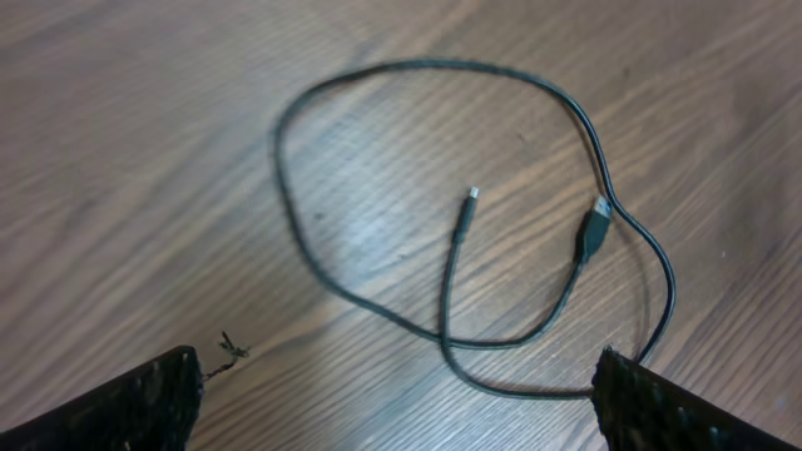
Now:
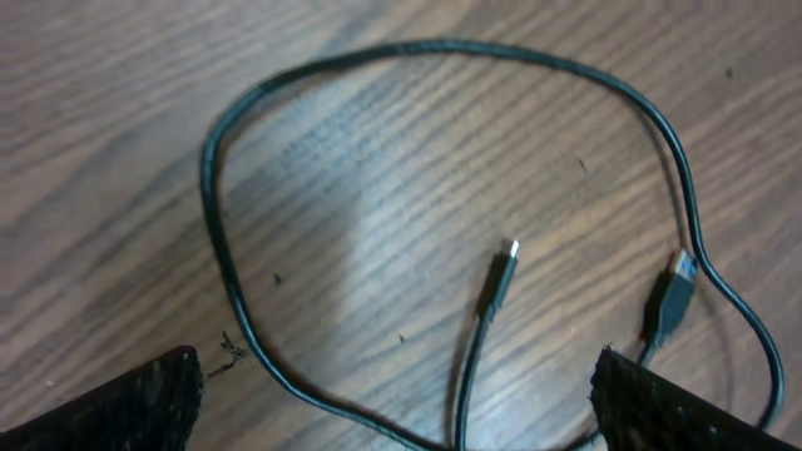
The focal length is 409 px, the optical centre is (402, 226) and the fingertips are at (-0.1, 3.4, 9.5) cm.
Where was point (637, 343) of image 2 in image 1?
[571, 264]
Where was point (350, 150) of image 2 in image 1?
[363, 133]
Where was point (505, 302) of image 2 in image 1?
[471, 231]
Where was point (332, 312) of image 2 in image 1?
[354, 237]
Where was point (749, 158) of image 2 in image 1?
[647, 131]
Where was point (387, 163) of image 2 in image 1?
[388, 141]
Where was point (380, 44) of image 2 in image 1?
[380, 64]
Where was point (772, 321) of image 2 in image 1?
[676, 247]
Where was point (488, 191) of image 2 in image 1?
[456, 157]
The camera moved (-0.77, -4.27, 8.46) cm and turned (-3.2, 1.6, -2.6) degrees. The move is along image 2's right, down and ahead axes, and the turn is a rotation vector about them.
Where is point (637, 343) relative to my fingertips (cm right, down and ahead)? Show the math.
Same point in image 1: (571, 264)
Lens distortion: small
Corrected for the turn = (571, 264) rotated by (3.2, -1.6, 2.6) degrees = (556, 248)
Disparity in y = 248 - 343 = -95 px
Pixels from centre = 248 - 226 = 22 px
Depth = (focal length * move down - pixels from centre * move ahead) / disparity = (409 * (-4.27) - 22 * 8.46) / (-95) = (-1746.43 - 186.12) / (-95) = -1932.55 / (-95) = 20.3 cm
Right of the camera ≈ 11.8 cm
Down from the camera ≈ 5.9 cm
Offset = (right, down, depth) - fingertips = (11.8, 5.9, 20.3) - (-0.1, 3.4, 9.5) = (11.9, 2.5, 10.8) cm
Between the fingers? no
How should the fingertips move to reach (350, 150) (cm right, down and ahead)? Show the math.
Same point in image 1: (363, 133)
Lens distortion: small
Corrected for the turn = (363, 133) rotated by (3.2, -1.6, 2.6) degrees = (356, 106)
Disparity in y = 106 - 150 = -44 px
Pixels from centre = 106 - 226 = -120 px
Depth = (focal length * move down - pixels from centre * move ahead) / disparity = (409 * (-4.27) - (-120) * 8.46) / (-44) = (-1746.43 - (-1015.2)) / (-44) = -731.23 / (-44) = 16.6 cm
Right of the camera = (x - centre x) * depth / focal length = (350 - 402) * 16.6 / 409 = -2.1 cm
Down from the camera = (y - centre y) * depth / focal length = (150 - 226) * 16.6 / 409 = -3.1 cm
Offset = (right, down, depth) - fingertips = (-2.1, -3.1, 16.6) - (-0.1, 3.4, 9.5) = (-2.0, -6.5, 7.1) cm
Between the fingers? no
